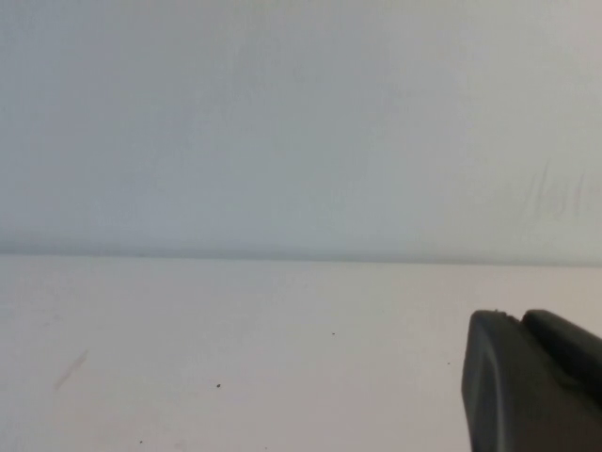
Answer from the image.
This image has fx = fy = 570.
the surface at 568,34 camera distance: 647 mm
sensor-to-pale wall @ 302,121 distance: 694 mm
